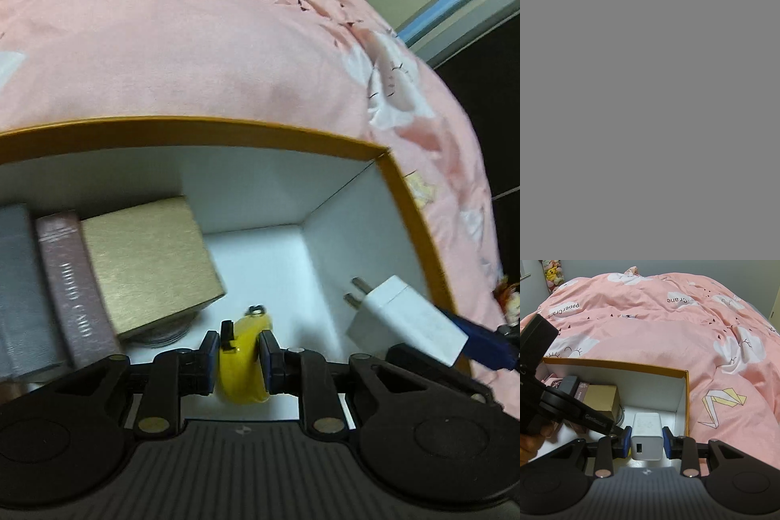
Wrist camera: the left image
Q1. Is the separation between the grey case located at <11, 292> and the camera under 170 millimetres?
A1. yes

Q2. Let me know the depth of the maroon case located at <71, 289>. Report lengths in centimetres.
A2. 11.6 centimetres

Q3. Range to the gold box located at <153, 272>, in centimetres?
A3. 14.0 centimetres

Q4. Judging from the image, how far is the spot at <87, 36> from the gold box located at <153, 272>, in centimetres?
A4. 19.9 centimetres

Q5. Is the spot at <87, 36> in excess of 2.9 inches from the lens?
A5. yes

